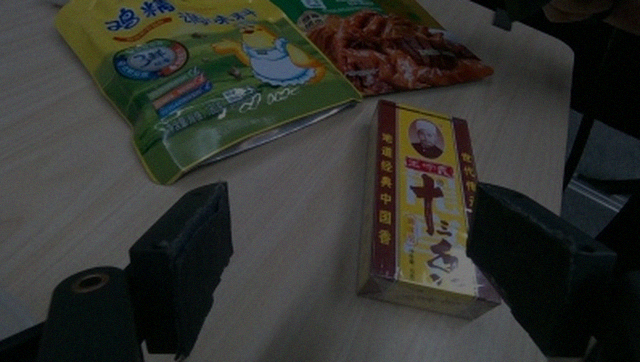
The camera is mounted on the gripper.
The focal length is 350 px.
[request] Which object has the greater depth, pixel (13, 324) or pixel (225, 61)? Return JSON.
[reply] {"estimate": "pixel (225, 61)"}
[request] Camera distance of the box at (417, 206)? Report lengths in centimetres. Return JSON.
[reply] {"estimate_cm": 17.0}
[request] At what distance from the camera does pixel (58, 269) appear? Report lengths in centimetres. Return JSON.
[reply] {"estimate_cm": 14.5}
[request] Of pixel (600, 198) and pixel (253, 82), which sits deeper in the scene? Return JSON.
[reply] {"estimate": "pixel (600, 198)"}
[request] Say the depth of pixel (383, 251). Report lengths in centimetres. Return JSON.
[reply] {"estimate_cm": 15.1}
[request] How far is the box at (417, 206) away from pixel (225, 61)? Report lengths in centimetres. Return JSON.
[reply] {"estimate_cm": 14.1}
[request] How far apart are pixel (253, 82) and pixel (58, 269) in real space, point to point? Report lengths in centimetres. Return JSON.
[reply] {"estimate_cm": 13.3}
